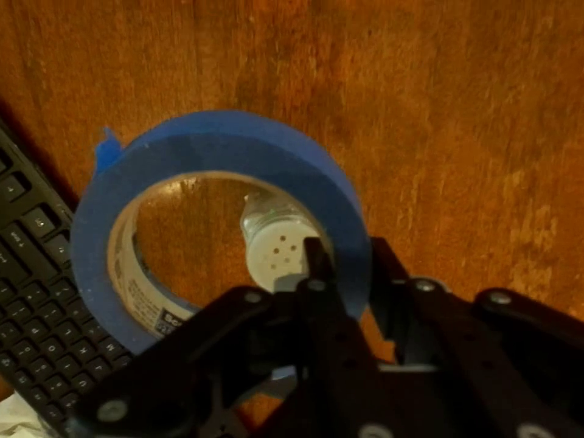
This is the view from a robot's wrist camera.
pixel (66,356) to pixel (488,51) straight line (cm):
36.9
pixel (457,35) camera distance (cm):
28.4
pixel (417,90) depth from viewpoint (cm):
29.4
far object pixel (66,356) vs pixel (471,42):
pixel (66,356)
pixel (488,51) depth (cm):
28.7
